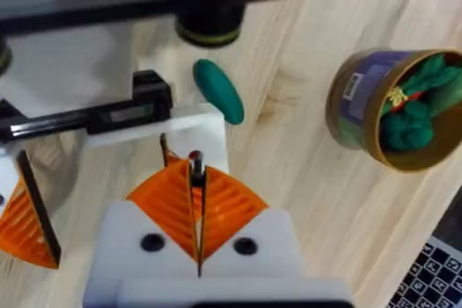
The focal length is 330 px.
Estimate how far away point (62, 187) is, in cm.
39.7
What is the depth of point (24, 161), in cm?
21.3
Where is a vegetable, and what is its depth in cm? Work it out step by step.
Location: (218, 91)
Endpoints: (196, 61), (242, 121)
Size in pixels = √((242 - 196)² + (121 - 61)²) = 76 px
True size ≈ 8.8 cm
Distance from the camera = focal length × true size / size in pixels = 330 × 8.8 / 76 = 38.2 cm
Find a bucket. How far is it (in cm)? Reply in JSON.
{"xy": [357, 100], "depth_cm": 38.4}
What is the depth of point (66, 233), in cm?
41.9
